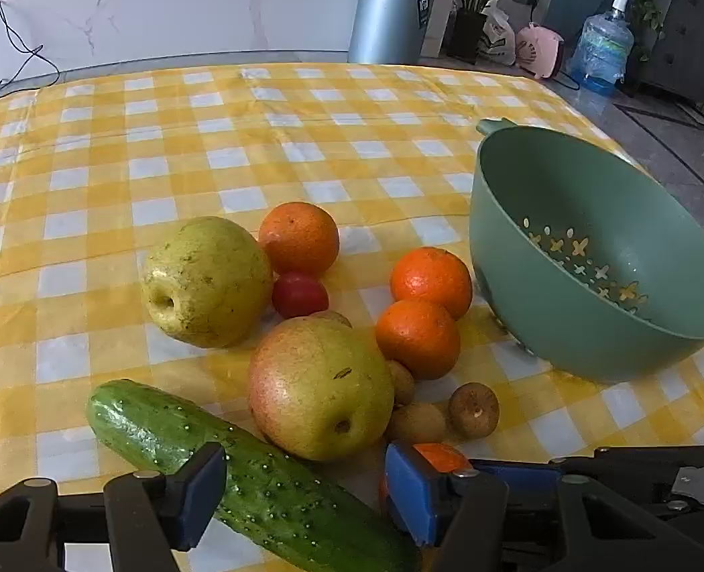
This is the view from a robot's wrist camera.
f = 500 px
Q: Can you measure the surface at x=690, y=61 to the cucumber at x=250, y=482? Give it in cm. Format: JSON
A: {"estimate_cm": 339.5}
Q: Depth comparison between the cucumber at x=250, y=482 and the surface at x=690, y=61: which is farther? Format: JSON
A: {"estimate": "surface at x=690, y=61"}
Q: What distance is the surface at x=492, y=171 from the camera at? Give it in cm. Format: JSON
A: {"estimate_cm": 32.2}
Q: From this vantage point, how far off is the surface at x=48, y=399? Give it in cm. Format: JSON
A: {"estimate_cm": 21.2}
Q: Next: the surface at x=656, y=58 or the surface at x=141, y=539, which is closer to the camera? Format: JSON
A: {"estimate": "surface at x=141, y=539"}
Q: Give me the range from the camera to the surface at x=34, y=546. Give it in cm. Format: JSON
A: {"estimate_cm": 5.9}
